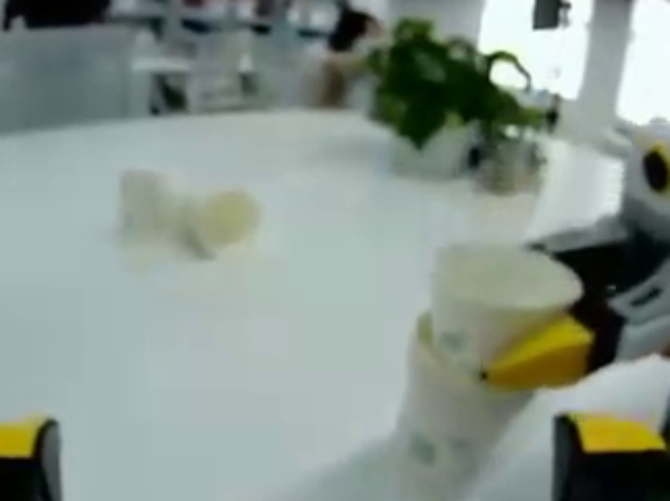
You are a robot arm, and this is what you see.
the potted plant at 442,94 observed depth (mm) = 773
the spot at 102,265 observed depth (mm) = 404
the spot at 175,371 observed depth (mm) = 296
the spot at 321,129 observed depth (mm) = 1139
